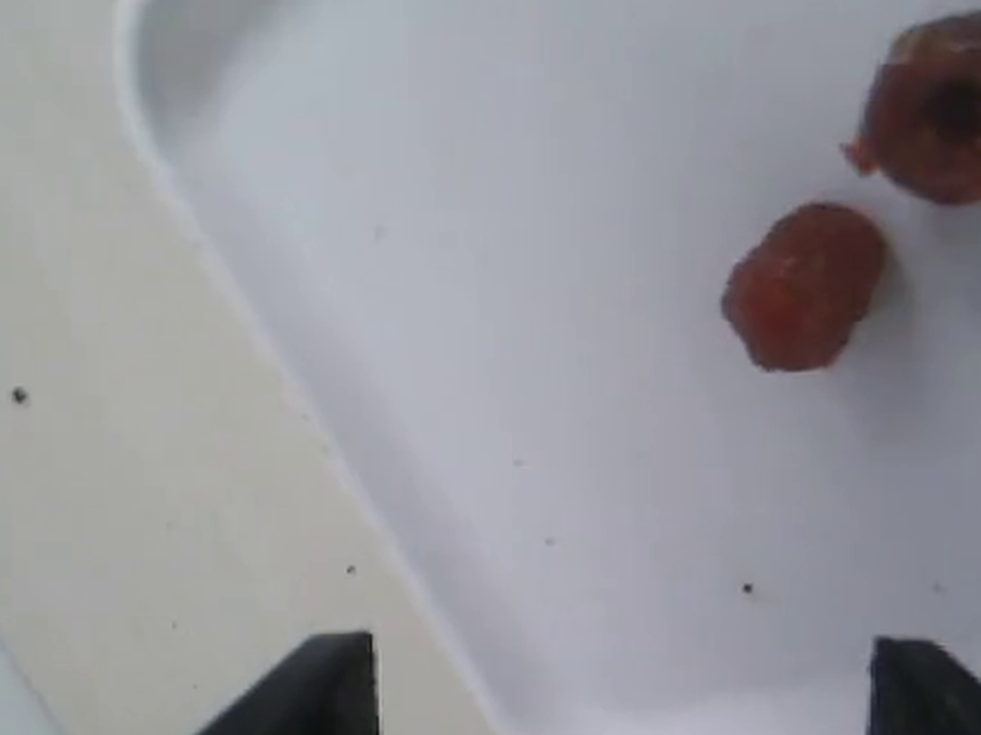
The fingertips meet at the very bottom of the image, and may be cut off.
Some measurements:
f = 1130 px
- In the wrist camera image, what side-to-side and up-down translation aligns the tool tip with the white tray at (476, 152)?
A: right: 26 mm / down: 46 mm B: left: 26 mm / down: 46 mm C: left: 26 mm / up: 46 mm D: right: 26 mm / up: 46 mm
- C
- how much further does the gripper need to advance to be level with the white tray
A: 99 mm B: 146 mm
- A
